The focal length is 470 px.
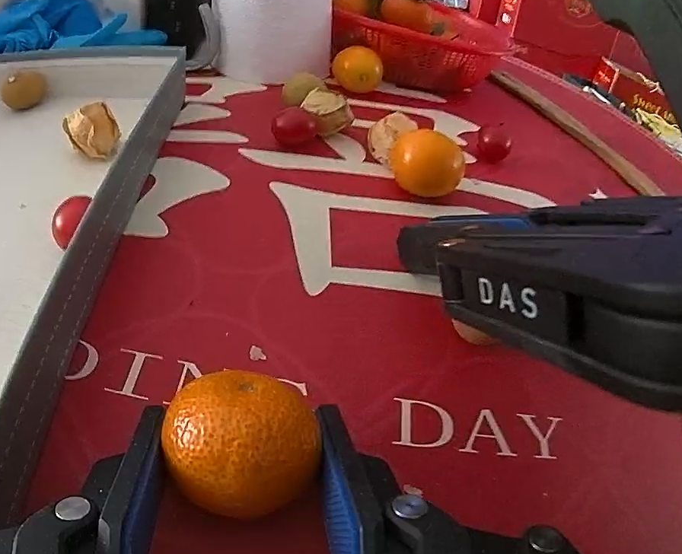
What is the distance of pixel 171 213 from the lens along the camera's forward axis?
0.615 feet

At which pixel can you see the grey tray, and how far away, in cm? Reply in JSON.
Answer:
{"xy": [91, 255], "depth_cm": 13.6}

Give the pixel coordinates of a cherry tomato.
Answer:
[71,221]

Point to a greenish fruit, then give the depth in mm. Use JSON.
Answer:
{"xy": [23, 89], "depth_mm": 218}

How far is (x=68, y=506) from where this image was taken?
6.5 centimetres

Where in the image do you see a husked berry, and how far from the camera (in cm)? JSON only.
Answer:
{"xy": [91, 128], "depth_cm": 18.7}

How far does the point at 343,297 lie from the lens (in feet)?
0.566

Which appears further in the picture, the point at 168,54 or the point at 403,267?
the point at 168,54

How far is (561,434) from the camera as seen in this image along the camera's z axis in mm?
149

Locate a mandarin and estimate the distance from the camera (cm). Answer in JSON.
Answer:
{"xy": [242, 443], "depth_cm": 9.0}

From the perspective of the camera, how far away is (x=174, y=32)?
29.2 centimetres

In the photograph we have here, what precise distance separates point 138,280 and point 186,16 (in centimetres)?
23.1

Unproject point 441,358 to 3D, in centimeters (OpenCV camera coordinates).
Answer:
(3.6, 2.8, 16.2)

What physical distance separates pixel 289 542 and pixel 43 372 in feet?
0.264

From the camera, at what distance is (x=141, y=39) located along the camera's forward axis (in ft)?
0.893

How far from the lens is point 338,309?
168 millimetres

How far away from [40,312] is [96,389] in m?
0.036

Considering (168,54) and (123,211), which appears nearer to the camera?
(123,211)

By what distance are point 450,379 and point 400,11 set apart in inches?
10.57

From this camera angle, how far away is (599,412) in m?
0.159

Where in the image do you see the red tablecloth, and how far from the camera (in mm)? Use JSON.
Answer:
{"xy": [250, 269], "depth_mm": 173}

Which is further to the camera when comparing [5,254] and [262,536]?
[5,254]

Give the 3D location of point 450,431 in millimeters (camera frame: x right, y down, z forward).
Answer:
(37, 48, 142)
